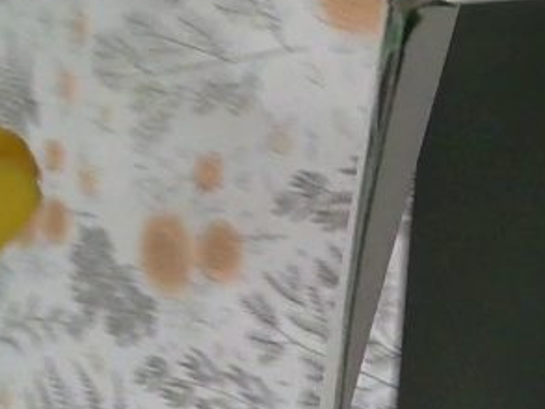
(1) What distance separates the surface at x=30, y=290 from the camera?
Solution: about 47.3 centimeters
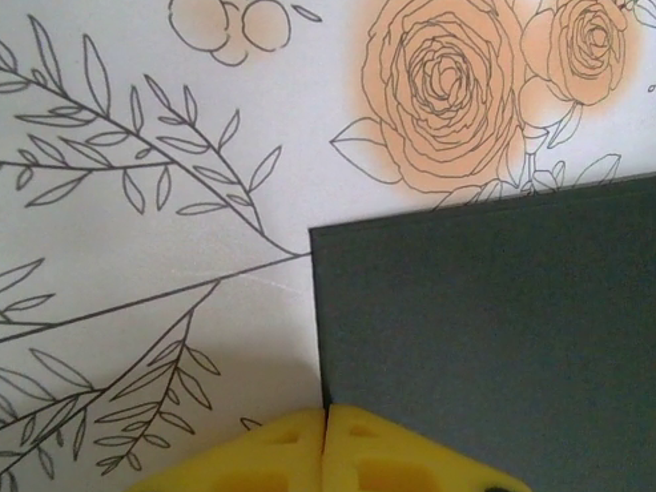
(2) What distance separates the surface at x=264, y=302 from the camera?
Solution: about 8.6 centimeters
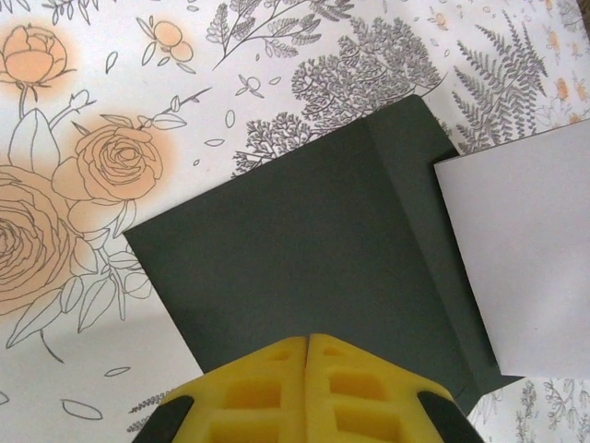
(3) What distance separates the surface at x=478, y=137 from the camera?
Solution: about 23.5 centimeters
